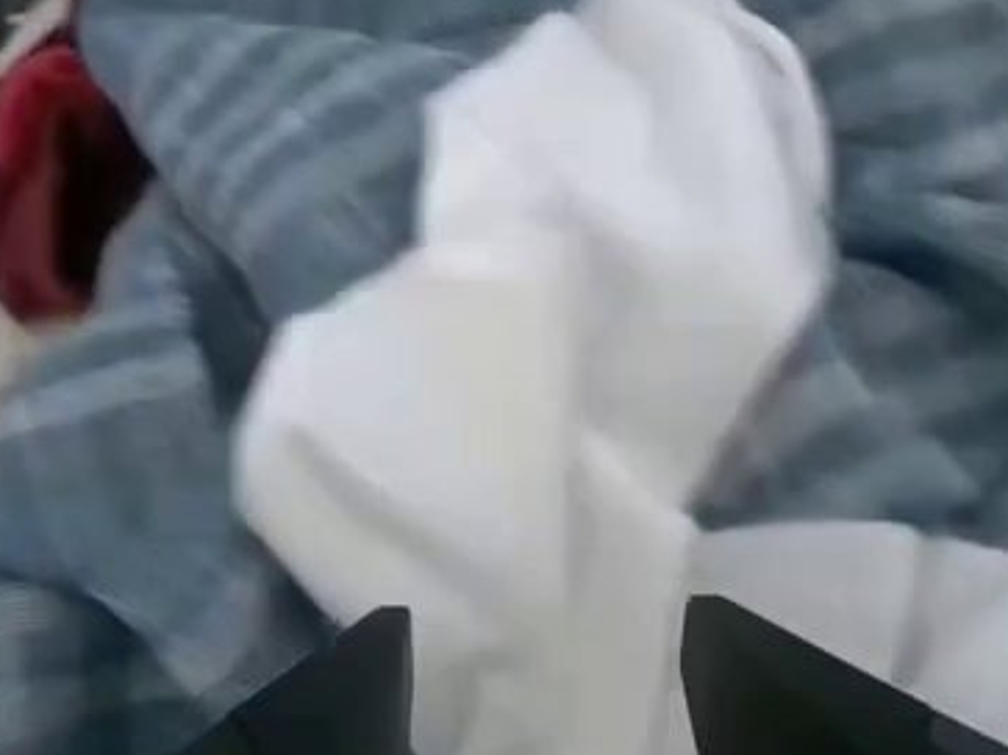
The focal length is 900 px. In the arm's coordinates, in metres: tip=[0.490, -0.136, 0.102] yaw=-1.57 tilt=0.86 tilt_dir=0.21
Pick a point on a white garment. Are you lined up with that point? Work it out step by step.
White garment: pixel (540, 453)
Spot straight below the gripper: (582, 685)
Offset right in the picture ~ -0.002 m
Offset up in the picture ~ 0.030 m
Picture right, in the arm's axes = (cos(yaw), sin(yaw)) = (cos(-1.57), sin(-1.57)) = (0.001, -1.000)
Picture up, in the arm's axes = (-sin(yaw), cos(yaw)) = (1.000, 0.001)
Move = offset right * picture right + offset up * picture up = -0.002 * (0.001, -1.000) + 0.030 * (1.000, 0.001) = (0.030, 0.002) m
Target = tip + move = (0.490, -0.136) + (0.030, 0.002) = (0.520, -0.134) m
Distance to move = sqrt(0.030**2 + 0.002**2) = 0.030 m
Lined up (within 0.02 m)? 0.030 >= 0.02, so no
